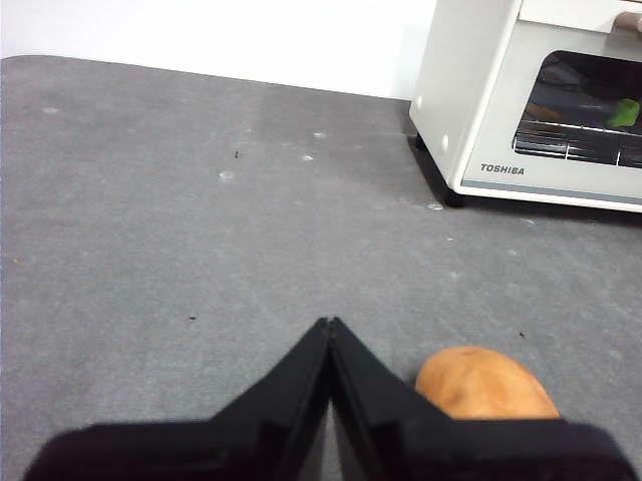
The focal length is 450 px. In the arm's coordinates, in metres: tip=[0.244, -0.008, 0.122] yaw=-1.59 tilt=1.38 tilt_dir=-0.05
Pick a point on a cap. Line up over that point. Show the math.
Cap: at (624, 111)
Spot straight below the gripper: below the picture
Error right in the picture ≈ 0.249 m
Error up in the picture ≈ 0.298 m
Picture right, in the arm's axes = (cos(yaw), sin(yaw)) = (cos(-1.59), sin(-1.59)) = (-0.019, -1.000)
Picture up, in the arm's axes = (-sin(yaw), cos(yaw)) = (1.000, -0.019)
Move = error right * picture right + error up * picture up = 0.249 * (-0.019, -1.000) + 0.298 * (1.000, -0.019) = (0.293, -0.255) m
New position = tip + move = (0.244, -0.008) + (0.293, -0.255) = (0.537, -0.263) m
Distance to move = sqrt(0.293^2 + (-0.255)^2) = 0.388 m
Lined up already (within 0.02 m)? 0.388 >= 0.02, so no
